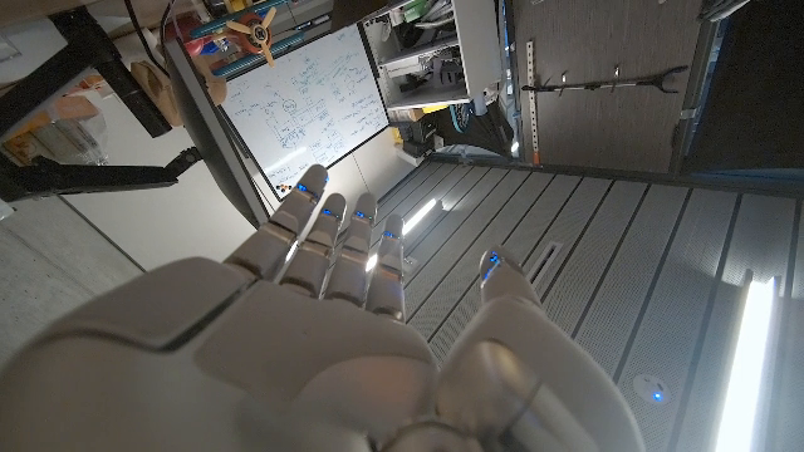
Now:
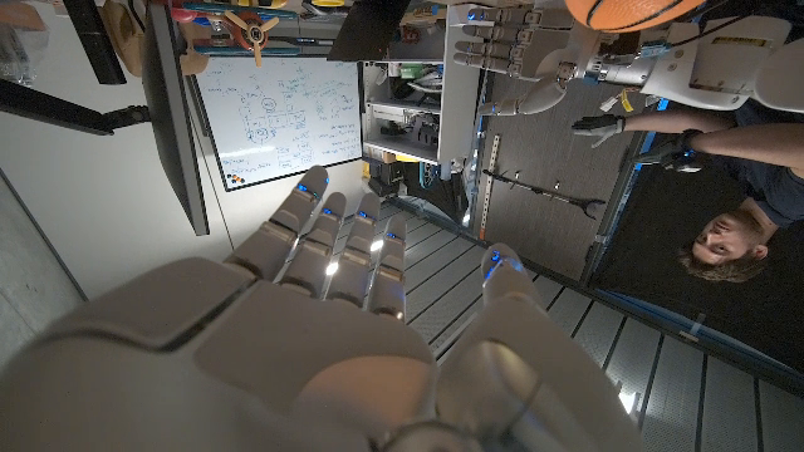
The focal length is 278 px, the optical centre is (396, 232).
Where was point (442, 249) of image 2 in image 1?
[497, 187]
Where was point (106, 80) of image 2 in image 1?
[156, 133]
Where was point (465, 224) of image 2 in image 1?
[515, 153]
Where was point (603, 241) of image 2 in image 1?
[692, 116]
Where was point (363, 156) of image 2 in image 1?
[390, 122]
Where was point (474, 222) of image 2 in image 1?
[524, 149]
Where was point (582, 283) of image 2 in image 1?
[672, 173]
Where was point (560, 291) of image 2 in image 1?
[646, 191]
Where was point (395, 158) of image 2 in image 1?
[422, 112]
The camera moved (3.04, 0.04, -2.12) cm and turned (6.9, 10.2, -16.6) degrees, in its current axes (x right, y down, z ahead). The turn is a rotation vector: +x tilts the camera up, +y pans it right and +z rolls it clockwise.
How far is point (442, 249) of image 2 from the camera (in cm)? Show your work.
Same point in image 1: (497, 187)
Lens distortion: small
With the camera's turn undone = (497, 187) rotated by (-6.9, -10.2, 16.6) degrees = (447, 244)
Disparity in x = 447 - 442 = 5 px, too small to triangulate
Depth: about 262.4 cm
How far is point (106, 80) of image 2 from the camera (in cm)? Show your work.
Same point in image 1: (156, 133)
Lens distortion: small, but non-square pixels can throw off triangulation
Depth: about 44.9 cm
